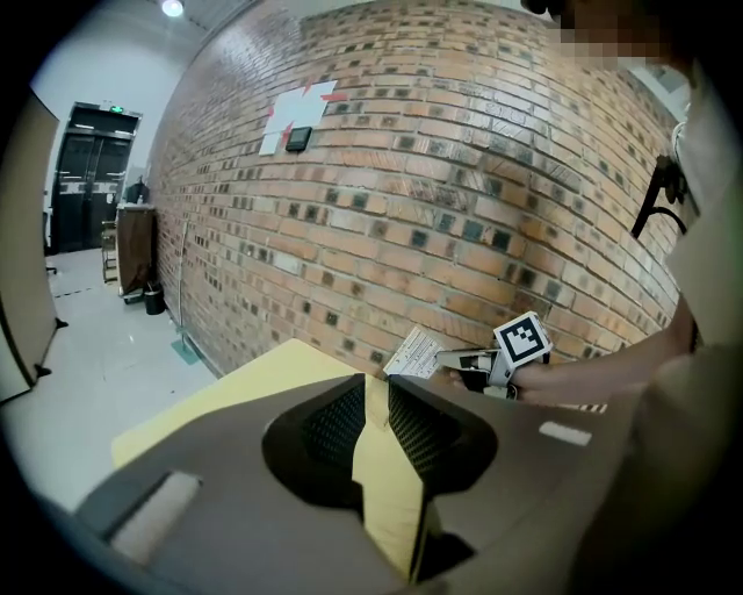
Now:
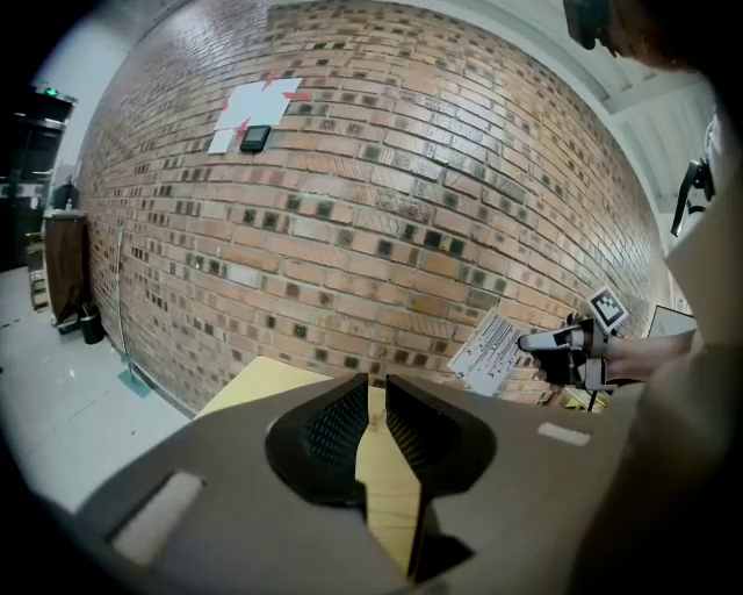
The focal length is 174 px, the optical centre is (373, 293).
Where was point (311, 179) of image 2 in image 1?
[348, 173]
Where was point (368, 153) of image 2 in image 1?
[403, 144]
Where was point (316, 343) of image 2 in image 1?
[345, 332]
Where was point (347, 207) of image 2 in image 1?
[382, 198]
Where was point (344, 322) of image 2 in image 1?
[373, 314]
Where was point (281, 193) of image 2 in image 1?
[321, 187]
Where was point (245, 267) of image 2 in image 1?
[288, 256]
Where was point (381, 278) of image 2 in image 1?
[414, 271]
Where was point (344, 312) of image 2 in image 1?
[374, 303]
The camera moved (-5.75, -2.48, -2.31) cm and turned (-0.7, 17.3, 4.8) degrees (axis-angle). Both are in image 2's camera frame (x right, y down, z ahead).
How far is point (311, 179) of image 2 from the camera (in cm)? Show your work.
In image 1: (348, 173)
Lens distortion: too large to triangulate
Depth ≈ 41.4 cm
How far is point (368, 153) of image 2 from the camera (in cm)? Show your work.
In image 1: (403, 144)
Lens distortion: too large to triangulate
Depth ≈ 40.1 cm
